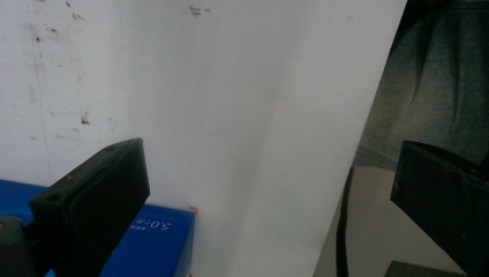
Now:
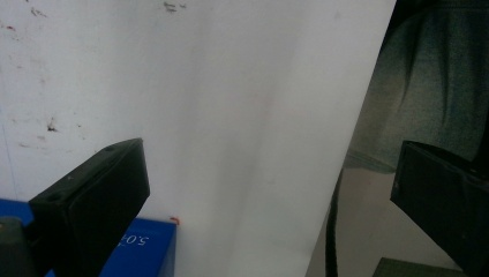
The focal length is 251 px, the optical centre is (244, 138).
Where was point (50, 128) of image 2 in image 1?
[83, 121]
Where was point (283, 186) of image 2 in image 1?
[296, 178]
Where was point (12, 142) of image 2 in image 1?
[49, 133]
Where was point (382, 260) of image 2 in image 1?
[393, 263]
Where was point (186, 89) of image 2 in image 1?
[207, 86]
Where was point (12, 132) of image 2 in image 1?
[50, 124]
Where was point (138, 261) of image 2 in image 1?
[162, 243]
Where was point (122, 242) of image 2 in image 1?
[147, 227]
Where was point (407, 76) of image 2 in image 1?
[418, 76]
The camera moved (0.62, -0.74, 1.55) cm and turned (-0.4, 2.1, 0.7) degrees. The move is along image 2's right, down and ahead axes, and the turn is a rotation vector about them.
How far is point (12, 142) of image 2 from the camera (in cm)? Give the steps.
Same point in image 1: (49, 133)
Lens distortion: small
With the camera's turn undone = (49, 133) rotated by (0.4, -2.1, -0.7) degrees = (34, 134)
Parallax in x = 34 - 12 = 22 px
Pixels from centre = 34 - 244 = -210 px
Depth = (focal length * move right - pixels from centre * move ahead) / parallax = (251 * 0.62 - (-210) * 1.55) / 22 = (155.62 - (-325.5)) / 22 = 481.12 / 22 = 21.9 cm
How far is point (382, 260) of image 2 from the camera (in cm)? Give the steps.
Same point in image 1: (393, 263)
Lens distortion: small
With the camera's turn undone = (393, 263) rotated by (0.4, -2.1, -0.7) degrees = (382, 257)
Parallax in y = 257 - 260 = -3 px, too small to triangulate
Depth by eye ~ 108.3 cm
